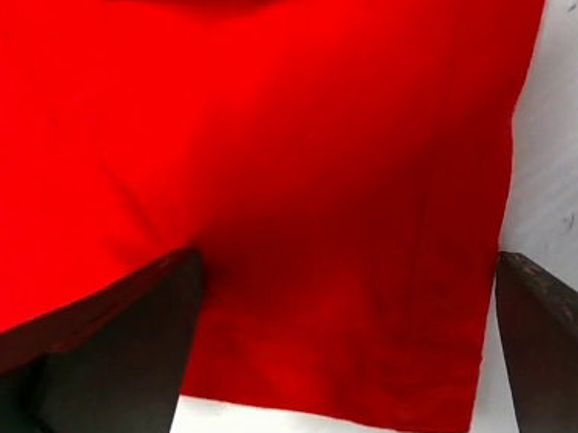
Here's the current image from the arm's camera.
Does the direction the gripper faces take it within 2 centimeters of the pinched red t-shirt @ (241, 40)? nope
I want to know how far the pinched red t-shirt @ (241, 40) is from the camera. Use centimeters. Number only. 12.9
